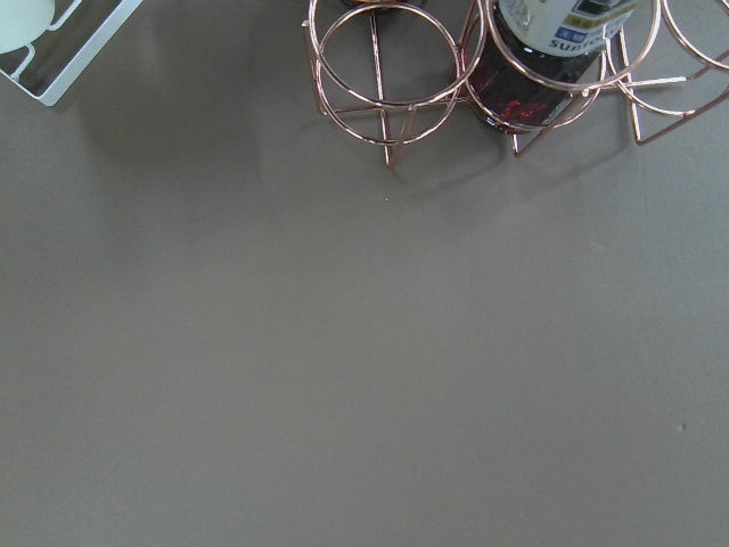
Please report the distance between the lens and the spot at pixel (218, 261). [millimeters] Estimated at 368 mm.
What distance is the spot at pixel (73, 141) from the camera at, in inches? 14.6 in or so.
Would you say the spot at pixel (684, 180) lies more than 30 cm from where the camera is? Yes
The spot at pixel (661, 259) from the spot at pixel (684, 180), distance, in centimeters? Best guess: 6.0 cm.
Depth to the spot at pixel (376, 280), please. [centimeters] Depth: 37.0 cm.
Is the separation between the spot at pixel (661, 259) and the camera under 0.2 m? No
